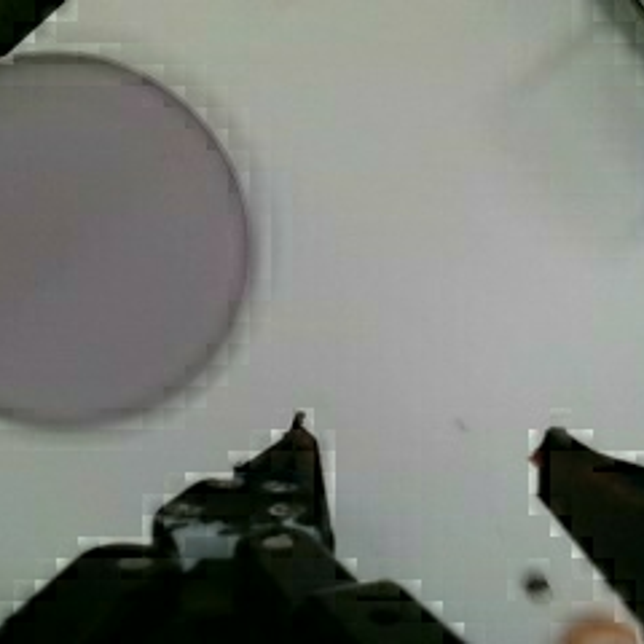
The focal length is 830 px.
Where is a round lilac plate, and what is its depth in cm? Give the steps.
Location: (57, 234)
Edge pixels: (60, 55), (60, 422)
Size in pixels = 422 − 55 = 367 px
True size ≈ 22.4 cm
Distance from the camera = focal length × true size / size in pixels = 830 × 22.4 / 367 = 50.7 cm
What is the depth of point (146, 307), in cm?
50.9
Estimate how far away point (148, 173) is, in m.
0.508
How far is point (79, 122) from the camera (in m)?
0.503
